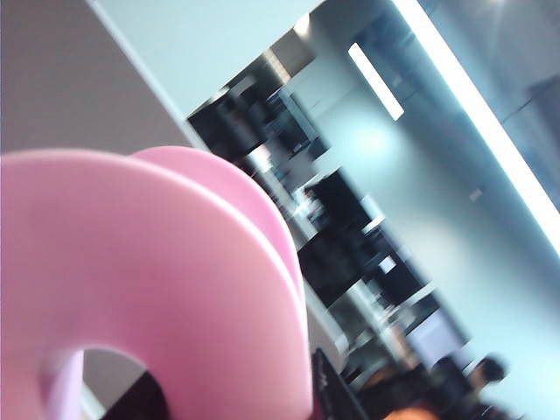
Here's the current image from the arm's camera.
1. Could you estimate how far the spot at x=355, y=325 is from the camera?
3.242 m
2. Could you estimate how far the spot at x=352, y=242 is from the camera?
2.670 m
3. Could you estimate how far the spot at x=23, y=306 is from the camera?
0.080 m
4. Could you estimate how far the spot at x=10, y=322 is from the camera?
0.080 m
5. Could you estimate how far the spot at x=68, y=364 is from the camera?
0.087 m
